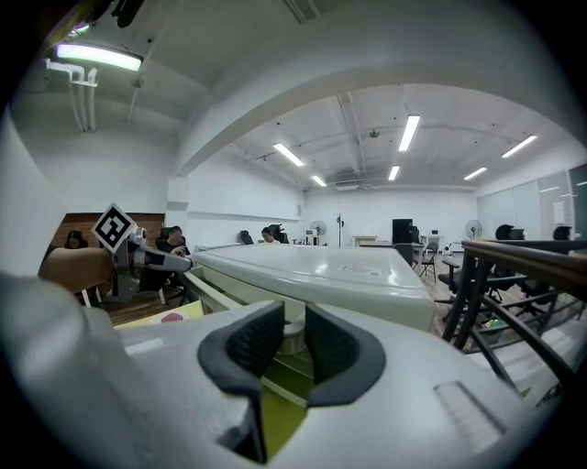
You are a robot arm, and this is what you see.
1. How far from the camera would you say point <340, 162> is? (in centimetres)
441.8 centimetres
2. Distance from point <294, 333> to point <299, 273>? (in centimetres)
7.0 centimetres
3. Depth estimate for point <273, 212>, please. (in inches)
188.2 inches
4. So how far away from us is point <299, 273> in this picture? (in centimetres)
15.8 centimetres
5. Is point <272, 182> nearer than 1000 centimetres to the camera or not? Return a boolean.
True
